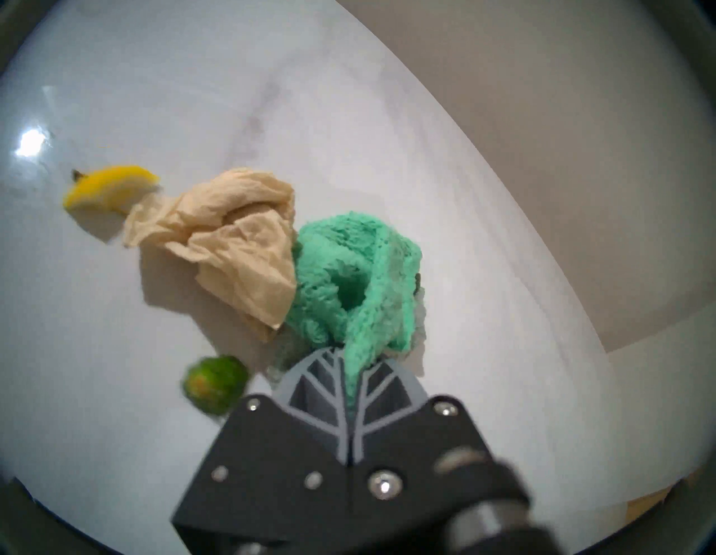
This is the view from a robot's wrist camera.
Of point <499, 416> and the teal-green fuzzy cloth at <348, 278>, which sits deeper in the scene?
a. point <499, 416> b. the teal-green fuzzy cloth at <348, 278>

a. point <499, 416>

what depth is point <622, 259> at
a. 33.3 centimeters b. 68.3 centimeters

b. 68.3 centimeters

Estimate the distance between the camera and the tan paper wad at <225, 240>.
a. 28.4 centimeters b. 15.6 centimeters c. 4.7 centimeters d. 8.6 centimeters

d. 8.6 centimeters

